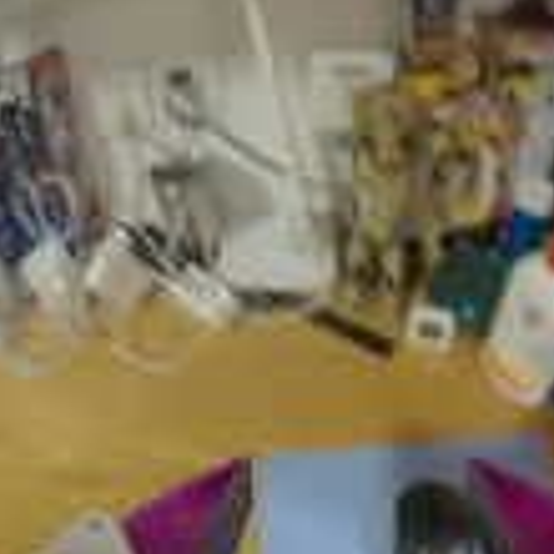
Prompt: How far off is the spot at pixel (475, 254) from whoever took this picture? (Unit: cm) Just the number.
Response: 48.8

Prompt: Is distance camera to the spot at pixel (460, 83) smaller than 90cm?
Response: Yes.

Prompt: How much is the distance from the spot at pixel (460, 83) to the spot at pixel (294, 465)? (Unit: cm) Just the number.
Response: 40.8

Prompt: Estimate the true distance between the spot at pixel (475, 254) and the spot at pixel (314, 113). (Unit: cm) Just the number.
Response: 25.1

